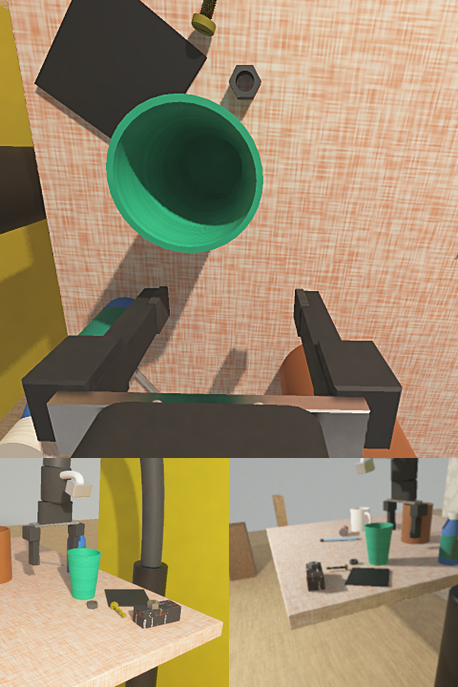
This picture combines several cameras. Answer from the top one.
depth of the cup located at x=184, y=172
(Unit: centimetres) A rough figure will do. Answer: I'd estimate 19 cm.
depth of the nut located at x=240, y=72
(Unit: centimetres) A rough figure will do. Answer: I'd estimate 17 cm.
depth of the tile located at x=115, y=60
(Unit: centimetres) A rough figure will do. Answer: I'd estimate 18 cm.
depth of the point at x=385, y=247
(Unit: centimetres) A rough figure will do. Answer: I'd estimate 21 cm.
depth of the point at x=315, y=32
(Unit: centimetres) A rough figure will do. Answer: I'd estimate 17 cm.
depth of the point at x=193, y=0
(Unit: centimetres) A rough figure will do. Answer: I'd estimate 17 cm.
